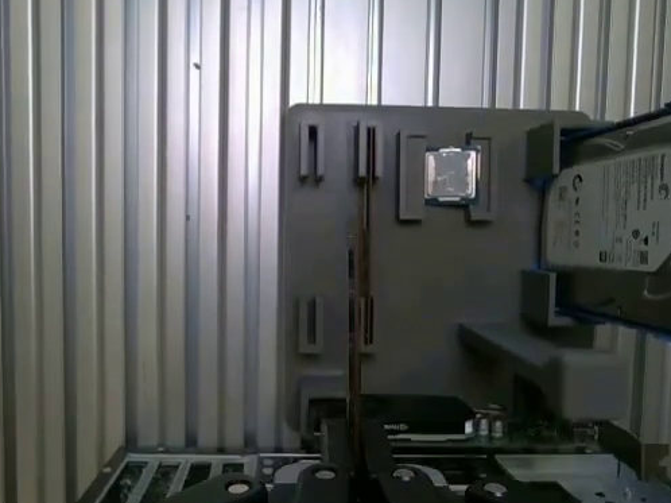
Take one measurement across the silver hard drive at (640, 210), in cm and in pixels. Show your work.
Actual span: about 9.6 cm
Edge pixels: (640, 126), (640, 322)
Span in pixels = 322 - 126 = 196 px
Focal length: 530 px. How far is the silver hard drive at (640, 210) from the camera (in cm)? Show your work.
Distance from the camera = focal length * actual span / span in pixels = 530 * 9.6 / 196 = 26.0 cm
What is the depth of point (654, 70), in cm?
36.4
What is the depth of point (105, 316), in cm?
34.9
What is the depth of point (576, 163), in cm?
31.1
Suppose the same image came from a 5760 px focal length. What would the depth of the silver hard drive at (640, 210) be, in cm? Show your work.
Distance from the camera = focal length * actual span / span in pixels = 5760 * 9.6 / 196 = 282.1 cm
